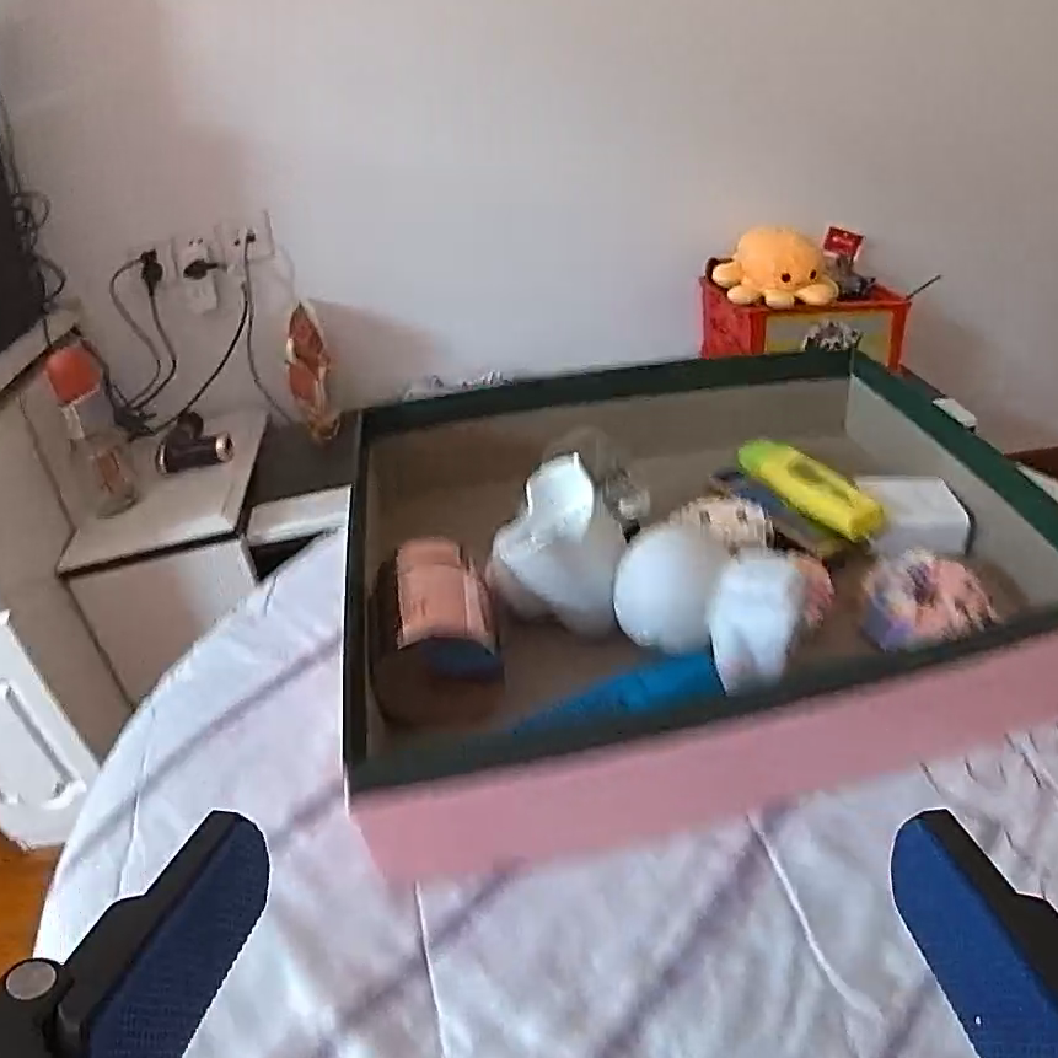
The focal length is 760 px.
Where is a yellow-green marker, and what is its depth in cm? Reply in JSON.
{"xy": [806, 483], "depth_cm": 33.9}
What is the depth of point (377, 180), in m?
1.060
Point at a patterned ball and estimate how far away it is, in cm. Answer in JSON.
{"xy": [936, 596], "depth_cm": 27.2}
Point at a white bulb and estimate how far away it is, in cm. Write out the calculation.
Position in the image: (670, 583)
Edge pixels: (650, 648), (688, 521)
Apparent size = √((688 − 650)² + (648 − 521)²) = 133 px
Real size ≈ 4.7 cm
Depth = focal length × real size / apparent size = 760 × 4.7 / 133 = 26.9 cm
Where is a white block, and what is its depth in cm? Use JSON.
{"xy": [923, 510], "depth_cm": 32.2}
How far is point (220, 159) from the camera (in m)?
0.964
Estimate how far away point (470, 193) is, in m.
1.110
